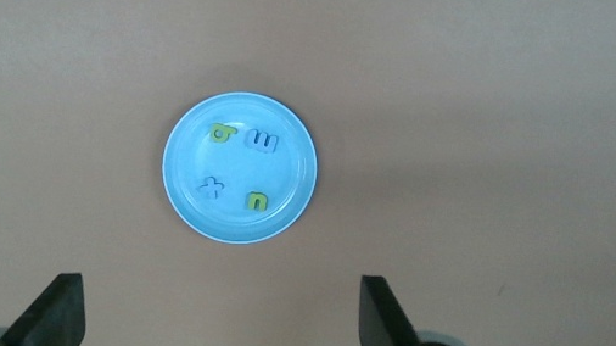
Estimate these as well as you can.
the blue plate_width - 198mm.
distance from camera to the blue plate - 629mm.
